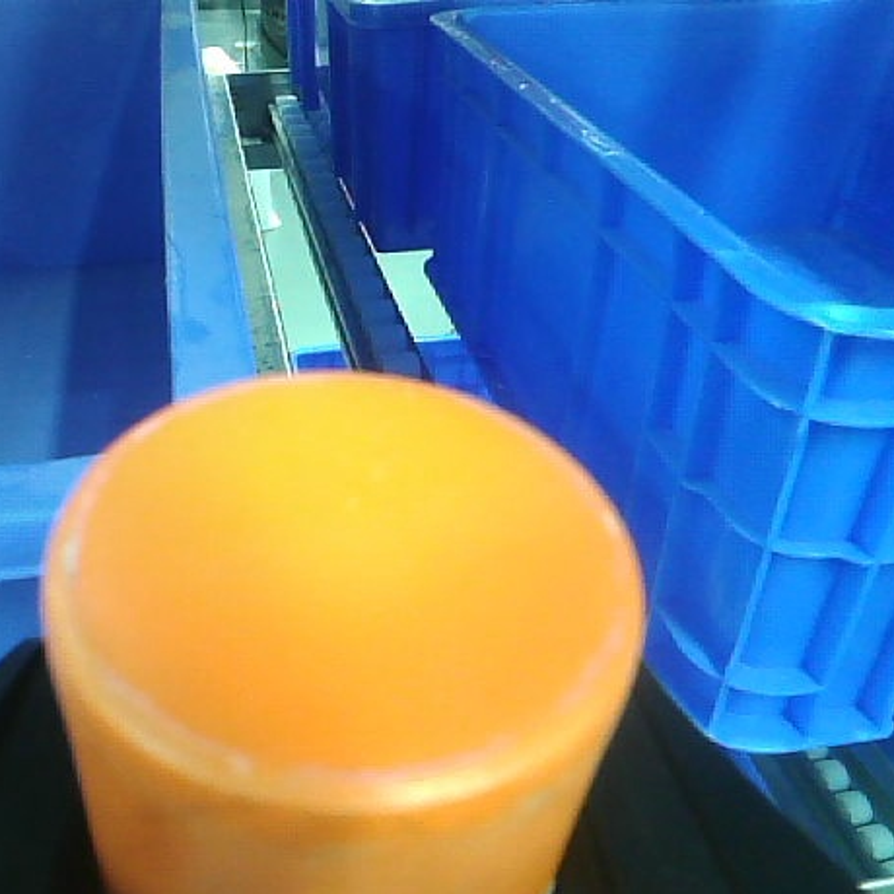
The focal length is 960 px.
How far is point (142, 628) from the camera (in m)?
0.071
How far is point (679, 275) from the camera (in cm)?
30.8
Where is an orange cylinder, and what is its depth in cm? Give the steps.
Position in the image: (344, 601)
Opposite edges: (49, 653), (638, 653)
Apparent size = 638 − 49 = 589 px
Real size ≈ 4.4 cm
Distance = focal length × real size / apparent size = 960 × 4.4 / 589 = 7.2 cm
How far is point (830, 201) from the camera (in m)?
0.663
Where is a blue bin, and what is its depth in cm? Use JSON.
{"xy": [690, 267], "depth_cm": 30.6}
